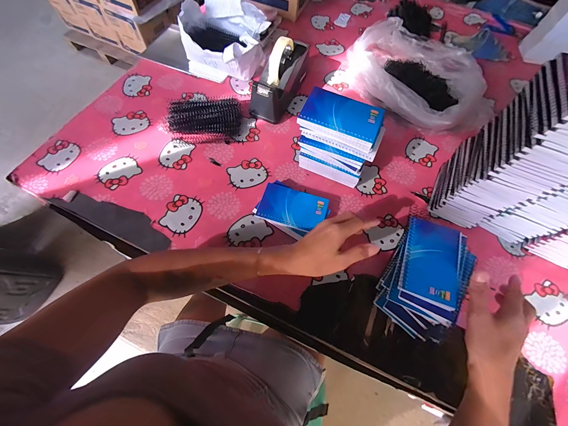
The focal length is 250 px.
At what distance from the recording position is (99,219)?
0.490m

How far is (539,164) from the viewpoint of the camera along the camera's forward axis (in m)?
0.347

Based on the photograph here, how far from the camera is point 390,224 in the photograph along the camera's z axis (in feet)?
1.715

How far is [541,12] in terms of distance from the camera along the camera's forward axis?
850 mm

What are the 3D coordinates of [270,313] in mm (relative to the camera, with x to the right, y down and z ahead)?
(-25, 181, 449)

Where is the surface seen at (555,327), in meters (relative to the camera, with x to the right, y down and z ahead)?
(0.494, 0.209, 0.453)

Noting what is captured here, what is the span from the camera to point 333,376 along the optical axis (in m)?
1.163

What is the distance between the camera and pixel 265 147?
0.591 m

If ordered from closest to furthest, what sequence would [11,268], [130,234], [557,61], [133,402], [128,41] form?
[133,402]
[557,61]
[130,234]
[11,268]
[128,41]

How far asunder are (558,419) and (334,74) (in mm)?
849

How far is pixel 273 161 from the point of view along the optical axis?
1.887 ft

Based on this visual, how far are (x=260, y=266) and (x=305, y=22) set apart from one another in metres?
0.862

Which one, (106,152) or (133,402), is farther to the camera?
(106,152)

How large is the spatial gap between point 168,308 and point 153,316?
74 mm

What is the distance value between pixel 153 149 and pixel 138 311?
1.002m

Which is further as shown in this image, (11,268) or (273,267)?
(11,268)

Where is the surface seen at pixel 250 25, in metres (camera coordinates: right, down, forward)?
(-0.088, -0.493, 0.654)

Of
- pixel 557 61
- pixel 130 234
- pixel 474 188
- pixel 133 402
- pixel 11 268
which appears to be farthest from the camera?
pixel 11 268

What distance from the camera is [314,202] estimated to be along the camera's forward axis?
0.502 metres

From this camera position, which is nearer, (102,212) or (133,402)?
(133,402)

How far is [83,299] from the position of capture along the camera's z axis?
27.7cm

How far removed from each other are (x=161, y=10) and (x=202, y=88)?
1.866 metres

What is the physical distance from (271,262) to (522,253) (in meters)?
0.530
